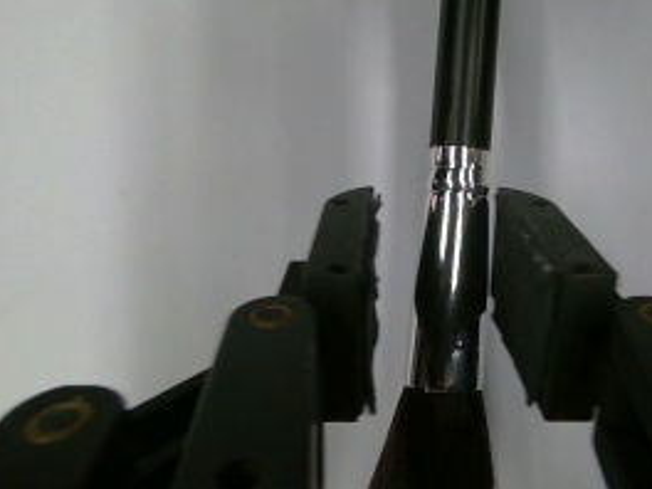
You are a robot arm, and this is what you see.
Q1. If the gripper fingers can only open to 3 cm, is the shiny metal ferrule too wide to fit between them? (Y/N)
A1. N.

Q2. Which way, right or left, should the shiny metal ferrule be shifted to be centred horizontally in the image?
A2. Left.

